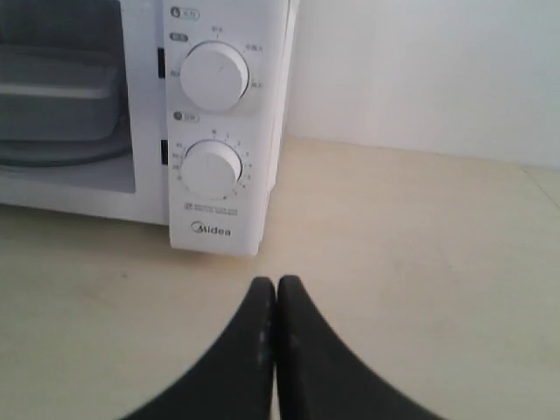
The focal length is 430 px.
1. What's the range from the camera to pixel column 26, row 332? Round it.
0.32 m
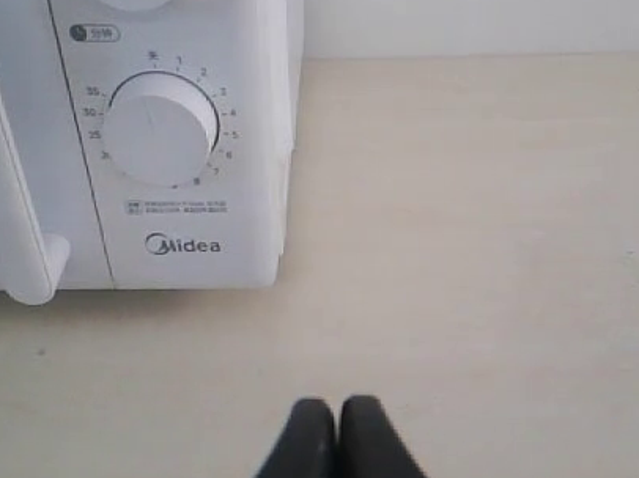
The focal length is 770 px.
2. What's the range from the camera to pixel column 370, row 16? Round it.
0.64 m
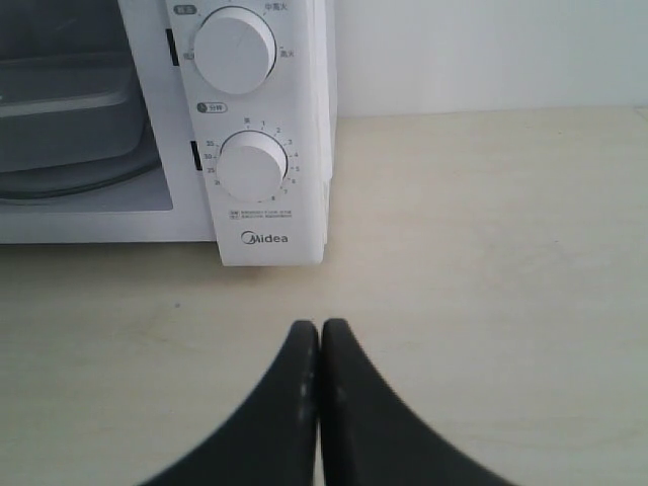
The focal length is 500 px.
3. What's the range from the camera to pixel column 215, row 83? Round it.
0.29 m
